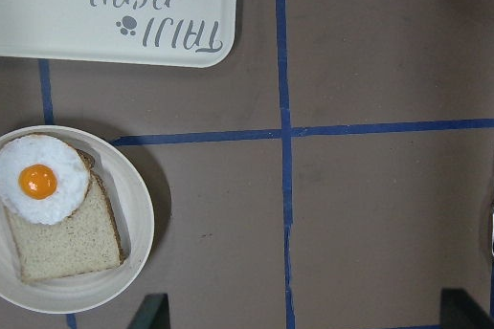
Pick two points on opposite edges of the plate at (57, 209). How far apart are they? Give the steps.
True span ≈ 19.7 cm
Edges: (57, 126), (57, 313)
Span in pixels = 313 - 126 = 187 px
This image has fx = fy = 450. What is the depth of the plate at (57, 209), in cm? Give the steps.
Distance = focal length × true span / span in pixels = 450 × 19.7 / 187 = 47.4 cm
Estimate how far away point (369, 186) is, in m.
0.488
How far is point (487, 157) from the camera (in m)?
0.490
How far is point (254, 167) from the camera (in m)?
0.479
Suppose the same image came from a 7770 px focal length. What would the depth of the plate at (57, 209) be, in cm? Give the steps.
Distance = focal length × true span / span in pixels = 7770 × 19.7 / 187 = 818.6 cm
